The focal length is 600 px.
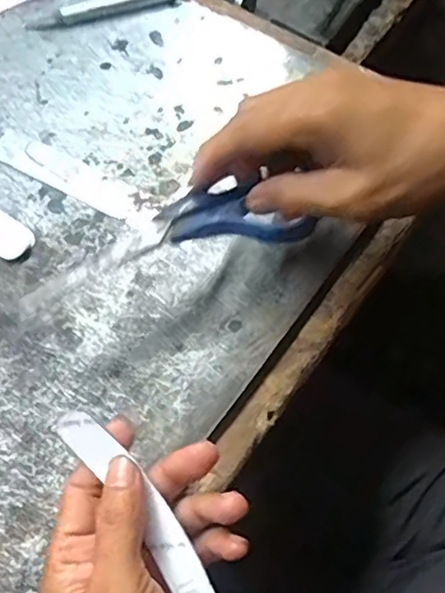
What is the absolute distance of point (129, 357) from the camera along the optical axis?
14.10 inches

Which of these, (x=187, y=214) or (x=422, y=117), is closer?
(x=422, y=117)

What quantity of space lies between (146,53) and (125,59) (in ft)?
0.05

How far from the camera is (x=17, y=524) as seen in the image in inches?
12.40

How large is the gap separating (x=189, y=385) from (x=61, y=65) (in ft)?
0.88

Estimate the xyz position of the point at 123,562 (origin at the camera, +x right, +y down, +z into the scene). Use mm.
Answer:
(-41, 109, 237)

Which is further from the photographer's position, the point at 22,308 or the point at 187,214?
the point at 22,308

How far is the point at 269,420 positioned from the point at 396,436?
0.21 meters

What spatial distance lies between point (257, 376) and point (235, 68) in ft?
0.77

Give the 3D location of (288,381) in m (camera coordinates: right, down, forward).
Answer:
(0.039, 0.051, 0.352)

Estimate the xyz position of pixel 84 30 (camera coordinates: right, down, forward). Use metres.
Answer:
(-0.103, -0.197, 0.477)

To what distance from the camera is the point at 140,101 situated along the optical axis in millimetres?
449

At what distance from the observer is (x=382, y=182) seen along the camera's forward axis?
11.31 inches

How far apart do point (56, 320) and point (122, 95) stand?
0.18 m

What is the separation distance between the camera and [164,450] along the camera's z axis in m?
0.33

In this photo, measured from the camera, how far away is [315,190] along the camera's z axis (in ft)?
0.99

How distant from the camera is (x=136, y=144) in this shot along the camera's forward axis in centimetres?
43.0

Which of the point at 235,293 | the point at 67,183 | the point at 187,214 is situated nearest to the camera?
the point at 187,214

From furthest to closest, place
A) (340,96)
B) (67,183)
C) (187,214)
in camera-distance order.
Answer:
(67,183) > (187,214) > (340,96)

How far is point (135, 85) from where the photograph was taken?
17.92 inches

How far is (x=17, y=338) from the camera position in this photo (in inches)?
14.40

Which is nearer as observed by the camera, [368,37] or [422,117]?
[422,117]

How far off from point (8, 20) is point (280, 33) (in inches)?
8.16
